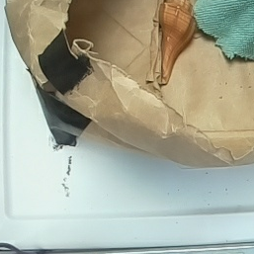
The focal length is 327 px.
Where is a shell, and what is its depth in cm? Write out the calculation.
Pixel: (175, 28)
Endpoints: (162, 36), (193, 35)
Apparent size = sqrt((193 - 162)^2 + (36 - 35)^2) = 31 px
Physical size ≈ 2.7 cm
Distance = focal length * physical size / apparent size = 327 * 2.7 / 31 = 28.5 cm
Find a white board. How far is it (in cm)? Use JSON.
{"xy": [211, 193], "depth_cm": 28.7}
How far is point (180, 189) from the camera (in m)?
0.289
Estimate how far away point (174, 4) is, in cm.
27.8
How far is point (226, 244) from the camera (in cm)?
28.5
